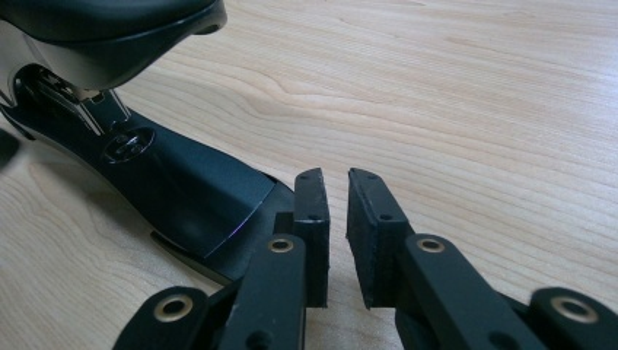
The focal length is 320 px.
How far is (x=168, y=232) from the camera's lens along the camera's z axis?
0.132 meters

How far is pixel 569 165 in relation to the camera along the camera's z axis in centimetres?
14.7

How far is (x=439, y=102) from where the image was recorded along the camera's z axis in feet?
0.609

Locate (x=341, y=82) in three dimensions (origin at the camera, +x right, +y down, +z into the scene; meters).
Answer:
(0.022, -0.061, 0.209)

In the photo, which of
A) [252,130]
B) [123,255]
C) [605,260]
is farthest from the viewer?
[252,130]

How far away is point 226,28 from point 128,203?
19.2 cm

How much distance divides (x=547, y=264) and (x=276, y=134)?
137mm

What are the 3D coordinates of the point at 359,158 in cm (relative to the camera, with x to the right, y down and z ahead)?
(2.6, -0.8, 16.3)

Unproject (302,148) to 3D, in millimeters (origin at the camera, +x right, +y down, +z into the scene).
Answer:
(-3, -14, 171)

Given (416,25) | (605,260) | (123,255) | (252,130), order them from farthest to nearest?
(416,25) > (252,130) > (123,255) > (605,260)

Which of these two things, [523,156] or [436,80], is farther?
[436,80]

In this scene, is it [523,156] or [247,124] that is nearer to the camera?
[523,156]

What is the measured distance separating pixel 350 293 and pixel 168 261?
0.253ft

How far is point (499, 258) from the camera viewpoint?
121 mm

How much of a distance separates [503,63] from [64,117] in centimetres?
26.9

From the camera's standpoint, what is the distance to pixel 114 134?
0.163 m

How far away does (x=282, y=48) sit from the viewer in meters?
0.247

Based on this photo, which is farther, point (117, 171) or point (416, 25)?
point (416, 25)

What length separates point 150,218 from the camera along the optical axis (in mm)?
137

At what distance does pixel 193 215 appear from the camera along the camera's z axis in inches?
5.26

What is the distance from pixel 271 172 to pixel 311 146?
0.027 metres

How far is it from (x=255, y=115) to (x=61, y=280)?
124mm

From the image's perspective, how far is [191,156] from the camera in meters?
0.153
